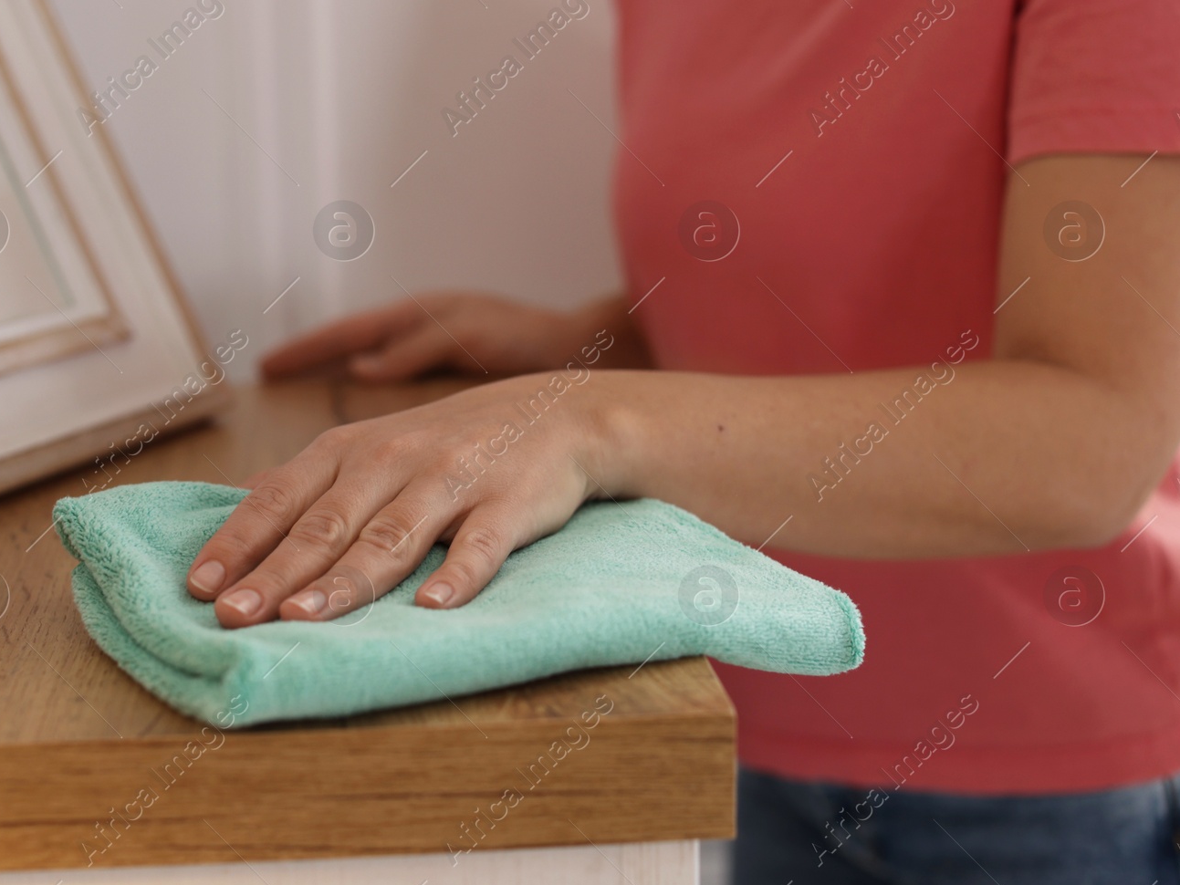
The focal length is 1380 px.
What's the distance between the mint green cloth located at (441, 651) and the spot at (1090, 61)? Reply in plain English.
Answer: I'd say 18.4 inches.
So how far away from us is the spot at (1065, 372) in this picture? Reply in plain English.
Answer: Maybe 27.4 inches.
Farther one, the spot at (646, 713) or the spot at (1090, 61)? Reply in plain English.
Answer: Farther: the spot at (1090, 61)
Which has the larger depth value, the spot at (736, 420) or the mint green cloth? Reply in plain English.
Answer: That's the spot at (736, 420).
